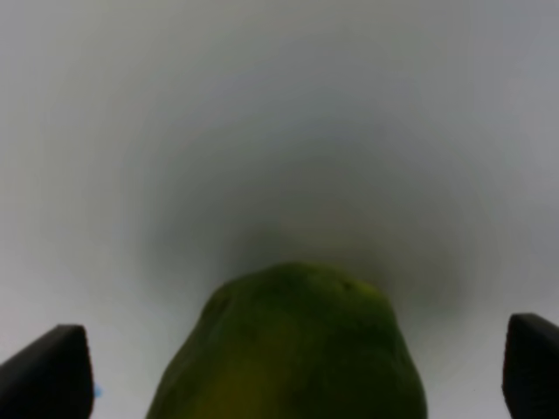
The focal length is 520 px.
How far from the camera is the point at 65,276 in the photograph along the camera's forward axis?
157 millimetres

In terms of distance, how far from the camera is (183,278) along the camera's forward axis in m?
0.15

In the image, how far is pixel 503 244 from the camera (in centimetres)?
14.2

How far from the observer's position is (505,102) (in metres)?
0.13

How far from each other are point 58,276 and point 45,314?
13 millimetres

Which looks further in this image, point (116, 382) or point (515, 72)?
point (116, 382)

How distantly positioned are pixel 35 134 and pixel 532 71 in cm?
13.3

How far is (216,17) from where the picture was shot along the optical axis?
0.14m

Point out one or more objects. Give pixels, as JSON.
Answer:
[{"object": "fruit", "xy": [288, 349]}]

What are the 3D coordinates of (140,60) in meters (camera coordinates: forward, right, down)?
(0.141, -0.037, -0.041)

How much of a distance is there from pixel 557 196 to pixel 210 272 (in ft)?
0.31

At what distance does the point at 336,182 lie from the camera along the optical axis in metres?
0.14

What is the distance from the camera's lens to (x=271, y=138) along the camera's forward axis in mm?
142

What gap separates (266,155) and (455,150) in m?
0.05

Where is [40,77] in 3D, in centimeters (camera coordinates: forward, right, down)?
(14.5, -6.5, -3.7)

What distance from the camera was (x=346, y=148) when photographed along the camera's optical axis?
14.1cm
